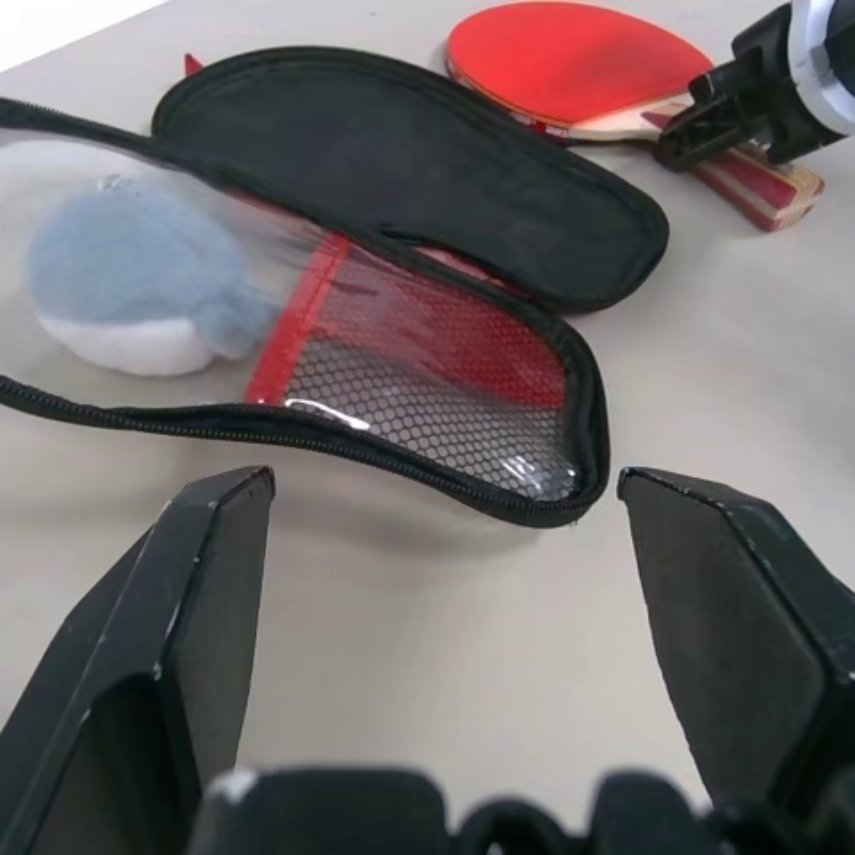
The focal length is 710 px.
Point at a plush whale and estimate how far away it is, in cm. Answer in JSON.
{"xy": [134, 284], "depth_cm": 22.5}
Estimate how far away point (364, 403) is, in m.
0.211
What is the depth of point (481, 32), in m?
0.415
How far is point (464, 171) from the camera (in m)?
0.341
